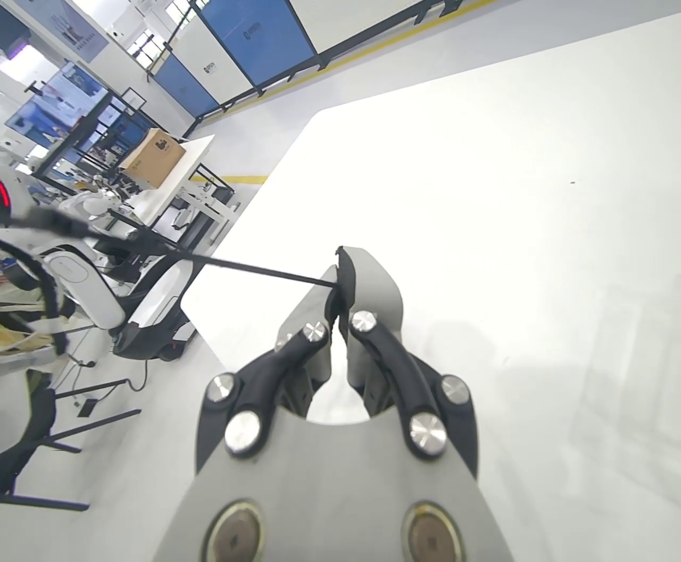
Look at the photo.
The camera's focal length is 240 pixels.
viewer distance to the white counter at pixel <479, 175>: 28 centimetres
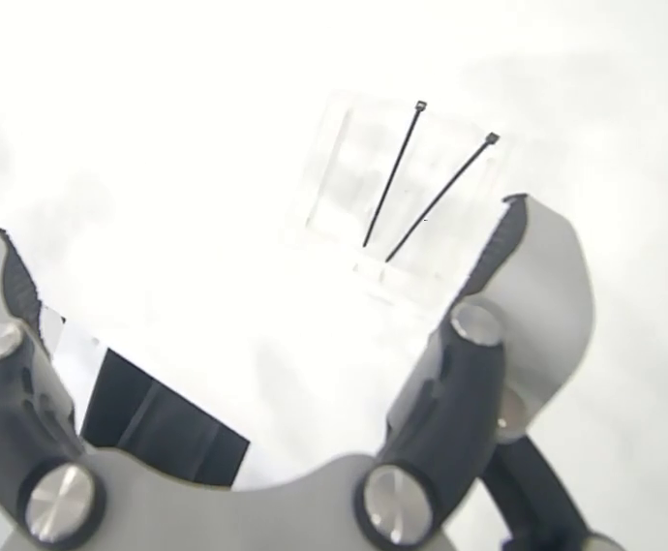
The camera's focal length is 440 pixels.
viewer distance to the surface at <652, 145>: 23 centimetres
